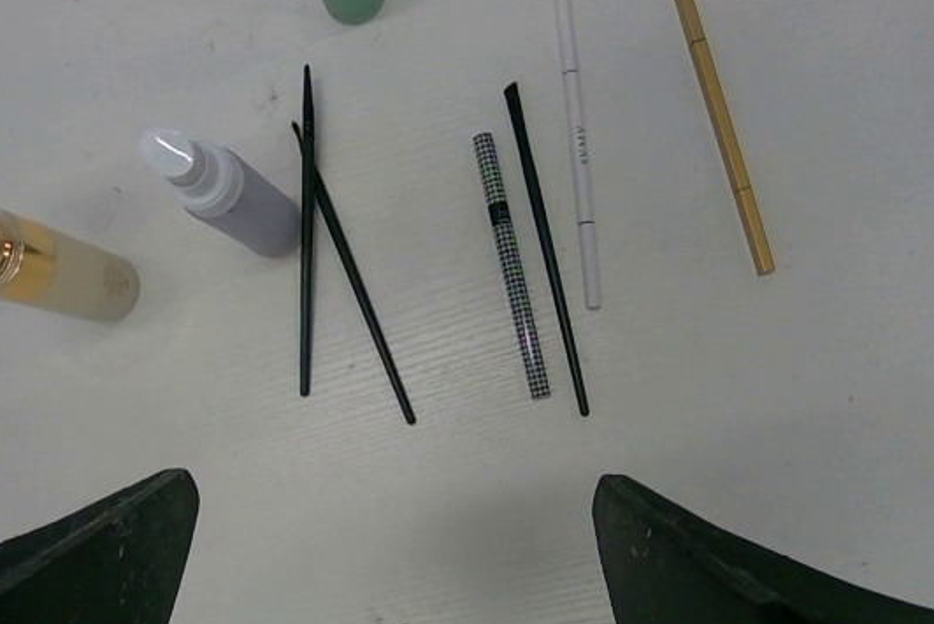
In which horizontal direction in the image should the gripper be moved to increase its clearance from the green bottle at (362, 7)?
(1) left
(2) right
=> 2
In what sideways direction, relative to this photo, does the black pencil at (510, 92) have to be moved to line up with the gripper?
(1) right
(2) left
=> 2
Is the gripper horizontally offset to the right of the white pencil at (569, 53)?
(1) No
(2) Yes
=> 1
